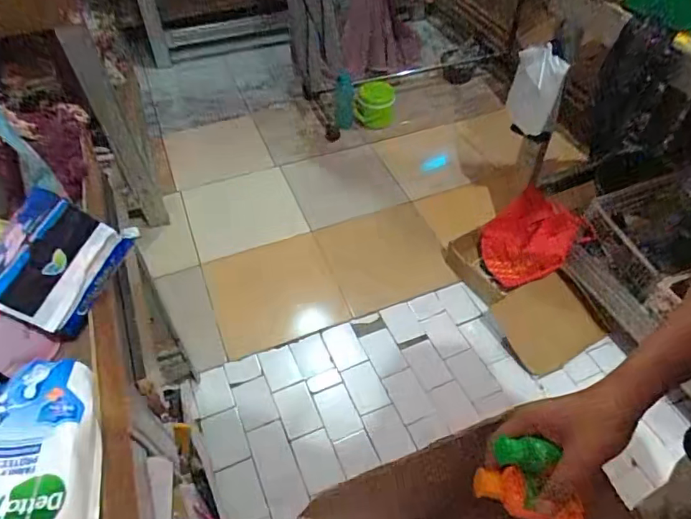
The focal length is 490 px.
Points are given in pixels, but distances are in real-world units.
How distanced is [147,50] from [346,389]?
1.804 m

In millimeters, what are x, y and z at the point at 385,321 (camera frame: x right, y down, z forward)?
(120, 183, 1461)

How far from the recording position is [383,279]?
7.000ft

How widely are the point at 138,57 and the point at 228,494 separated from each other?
189.6 cm

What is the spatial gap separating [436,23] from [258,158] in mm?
1007

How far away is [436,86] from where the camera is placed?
2235 millimetres

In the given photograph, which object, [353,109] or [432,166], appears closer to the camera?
[353,109]

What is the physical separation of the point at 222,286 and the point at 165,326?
70.8 centimetres

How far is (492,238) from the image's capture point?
156.5 cm

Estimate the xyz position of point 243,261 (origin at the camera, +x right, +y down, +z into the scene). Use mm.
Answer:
(-378, 10, 1845)

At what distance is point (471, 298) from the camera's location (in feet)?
4.929

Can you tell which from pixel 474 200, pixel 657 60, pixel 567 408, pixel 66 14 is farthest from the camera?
pixel 474 200

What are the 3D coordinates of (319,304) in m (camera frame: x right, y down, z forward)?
(-0.118, 0.205, 2.224)

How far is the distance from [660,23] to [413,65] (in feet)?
4.413

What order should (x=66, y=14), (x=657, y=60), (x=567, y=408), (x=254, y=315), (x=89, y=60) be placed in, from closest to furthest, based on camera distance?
(x=567, y=408) → (x=657, y=60) → (x=66, y=14) → (x=89, y=60) → (x=254, y=315)

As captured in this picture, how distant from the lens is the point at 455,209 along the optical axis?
74.57 inches

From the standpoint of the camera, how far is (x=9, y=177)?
0.707 m

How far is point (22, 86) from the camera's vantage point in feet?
4.375

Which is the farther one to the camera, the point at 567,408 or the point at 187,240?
the point at 187,240

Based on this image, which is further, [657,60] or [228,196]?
[228,196]

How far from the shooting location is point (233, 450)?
1.237 meters

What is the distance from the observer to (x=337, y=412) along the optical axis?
1305 mm

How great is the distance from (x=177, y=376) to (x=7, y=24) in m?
0.948
